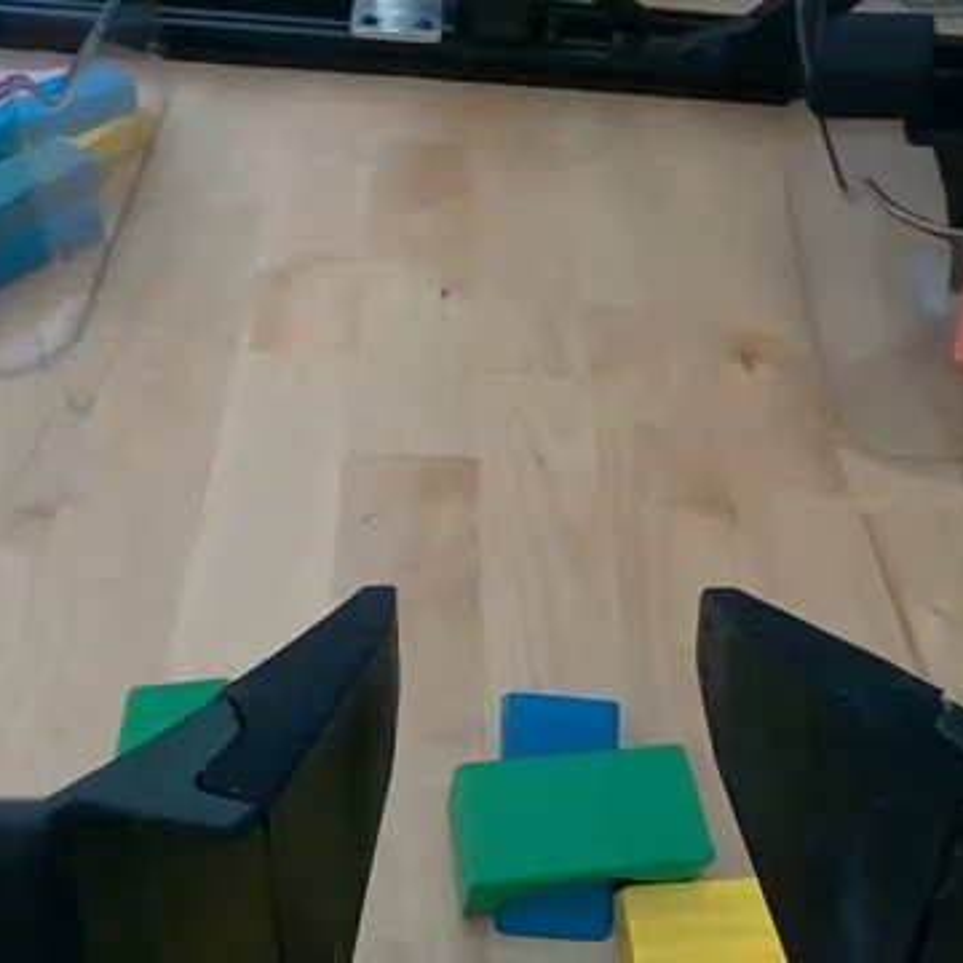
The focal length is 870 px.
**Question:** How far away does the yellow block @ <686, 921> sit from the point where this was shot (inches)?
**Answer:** 8.3 in.

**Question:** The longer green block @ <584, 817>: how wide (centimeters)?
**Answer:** 3.0 cm.

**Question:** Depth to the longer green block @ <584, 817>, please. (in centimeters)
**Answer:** 21.0 cm.

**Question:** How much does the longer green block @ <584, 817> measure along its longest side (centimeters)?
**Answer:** 6.2 cm.

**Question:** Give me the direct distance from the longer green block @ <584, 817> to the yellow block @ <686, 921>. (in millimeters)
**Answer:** 36 mm.

